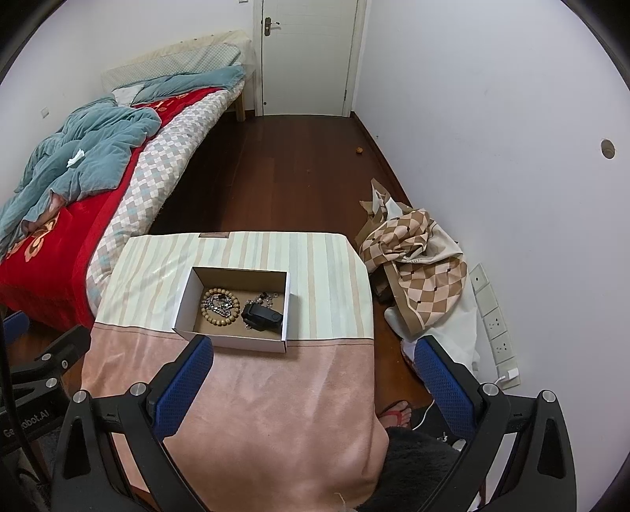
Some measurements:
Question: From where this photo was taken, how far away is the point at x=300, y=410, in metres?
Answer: 0.33

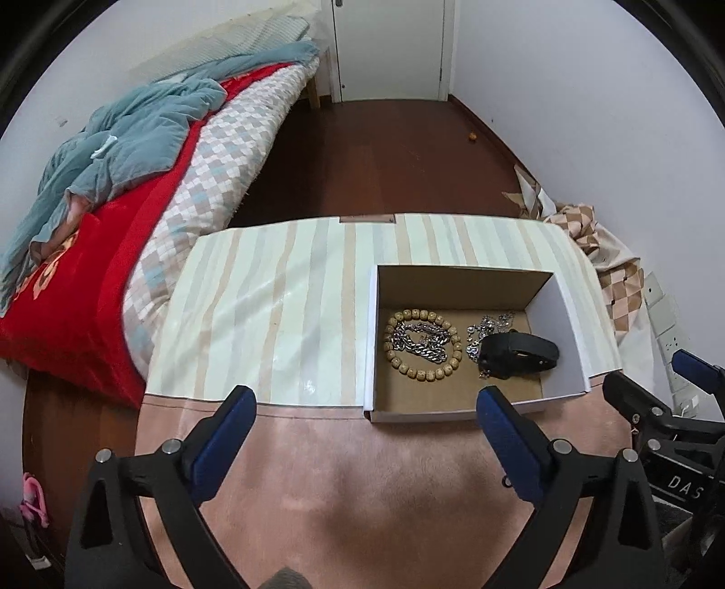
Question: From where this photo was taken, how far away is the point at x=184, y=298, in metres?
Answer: 0.30

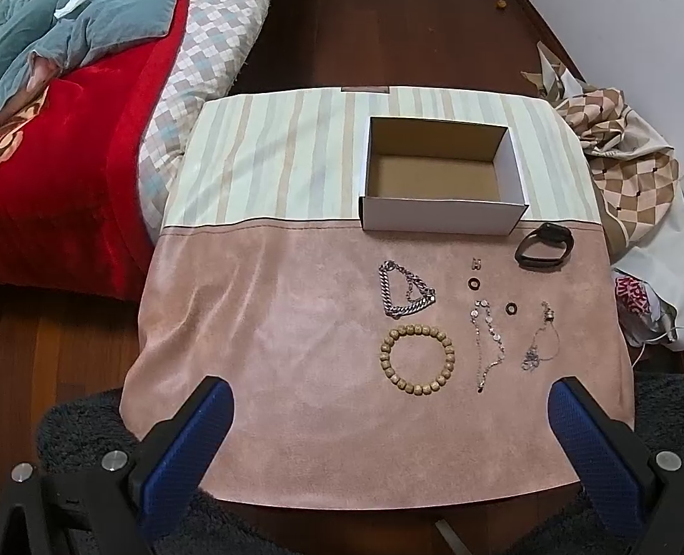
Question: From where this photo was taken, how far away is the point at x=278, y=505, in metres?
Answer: 0.33

